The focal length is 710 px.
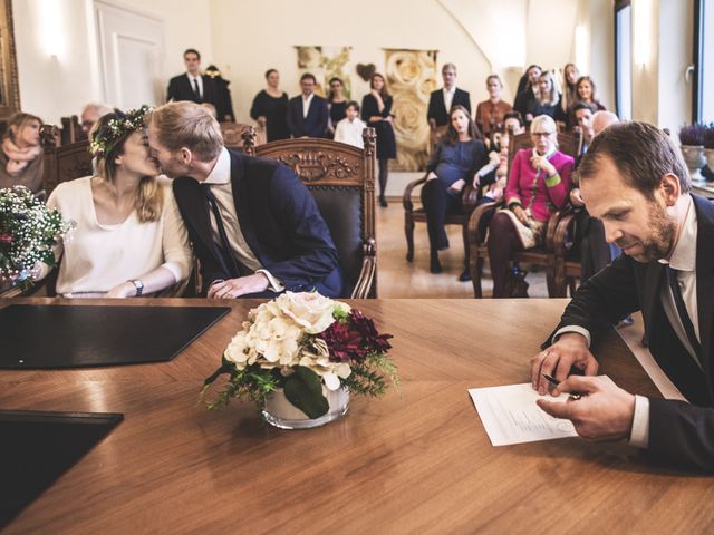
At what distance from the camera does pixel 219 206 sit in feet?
8.38

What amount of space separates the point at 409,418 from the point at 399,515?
0.96 feet

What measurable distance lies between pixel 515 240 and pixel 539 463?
3.20 m

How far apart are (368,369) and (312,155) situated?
66.4 inches

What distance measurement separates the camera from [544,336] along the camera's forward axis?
160 cm

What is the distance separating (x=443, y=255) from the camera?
6277mm

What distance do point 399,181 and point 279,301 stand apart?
10328 millimetres

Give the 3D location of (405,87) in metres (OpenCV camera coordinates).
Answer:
(0.76, -2.82, 11.19)

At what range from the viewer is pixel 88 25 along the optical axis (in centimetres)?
734

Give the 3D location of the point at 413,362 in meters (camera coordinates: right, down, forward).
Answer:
(0.11, 0.19, 1.45)

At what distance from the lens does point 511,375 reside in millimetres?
1376

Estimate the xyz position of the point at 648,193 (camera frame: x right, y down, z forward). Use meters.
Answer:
(0.54, -0.14, 1.33)

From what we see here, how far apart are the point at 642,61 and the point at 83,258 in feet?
18.0

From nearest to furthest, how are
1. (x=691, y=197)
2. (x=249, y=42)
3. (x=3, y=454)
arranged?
(x=3, y=454)
(x=691, y=197)
(x=249, y=42)

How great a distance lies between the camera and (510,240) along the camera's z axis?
4133 mm

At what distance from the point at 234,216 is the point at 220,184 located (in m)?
0.13

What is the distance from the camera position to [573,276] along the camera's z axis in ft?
13.1

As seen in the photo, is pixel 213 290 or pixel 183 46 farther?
pixel 183 46

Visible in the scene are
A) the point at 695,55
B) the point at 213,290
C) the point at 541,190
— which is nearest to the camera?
the point at 213,290

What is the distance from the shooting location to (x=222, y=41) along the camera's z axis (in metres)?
11.1

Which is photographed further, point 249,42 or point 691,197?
point 249,42

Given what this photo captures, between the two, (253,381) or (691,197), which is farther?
(691,197)

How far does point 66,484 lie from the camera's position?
1015 mm
